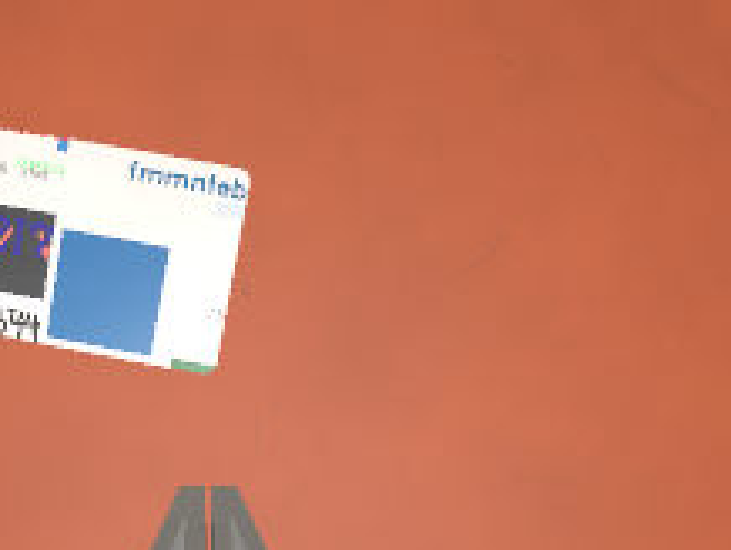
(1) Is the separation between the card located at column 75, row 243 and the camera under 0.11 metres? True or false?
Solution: false
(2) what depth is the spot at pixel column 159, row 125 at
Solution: 0.193 metres
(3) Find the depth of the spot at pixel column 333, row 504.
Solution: 0.212 metres
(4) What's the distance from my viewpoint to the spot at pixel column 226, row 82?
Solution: 0.194 metres
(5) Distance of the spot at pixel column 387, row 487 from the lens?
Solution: 0.214 metres
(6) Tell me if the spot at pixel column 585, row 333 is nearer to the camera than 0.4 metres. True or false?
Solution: true
